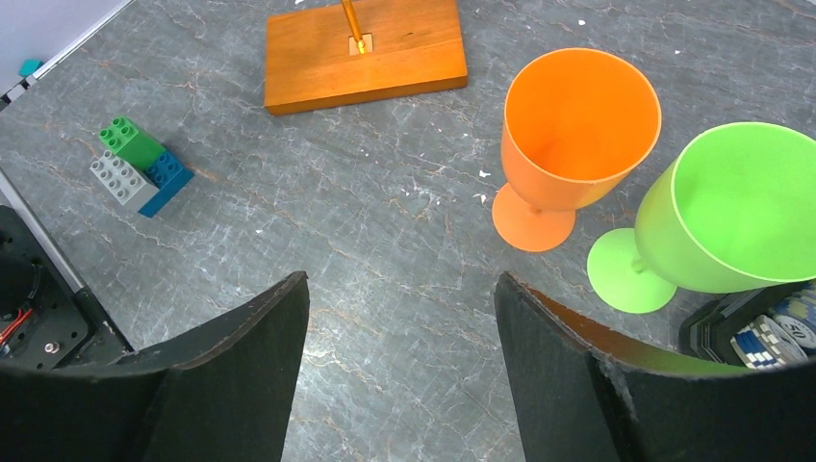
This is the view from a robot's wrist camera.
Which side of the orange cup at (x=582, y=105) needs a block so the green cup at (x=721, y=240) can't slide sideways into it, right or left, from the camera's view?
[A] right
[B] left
[A]
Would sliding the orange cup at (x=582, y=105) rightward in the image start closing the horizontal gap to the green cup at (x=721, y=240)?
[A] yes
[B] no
[A]
